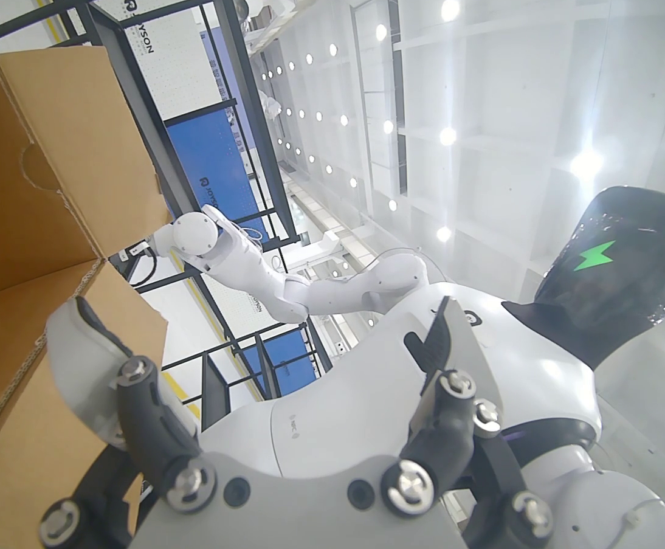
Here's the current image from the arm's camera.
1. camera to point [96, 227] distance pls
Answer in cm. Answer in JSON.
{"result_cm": 32.4}
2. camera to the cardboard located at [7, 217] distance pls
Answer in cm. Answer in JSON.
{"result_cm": 27.1}
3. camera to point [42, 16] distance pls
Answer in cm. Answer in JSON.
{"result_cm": 55.0}
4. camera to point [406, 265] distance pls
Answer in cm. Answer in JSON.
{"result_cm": 61.4}
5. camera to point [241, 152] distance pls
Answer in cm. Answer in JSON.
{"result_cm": 288.8}
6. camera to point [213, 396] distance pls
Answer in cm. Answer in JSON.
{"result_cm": 152.6}
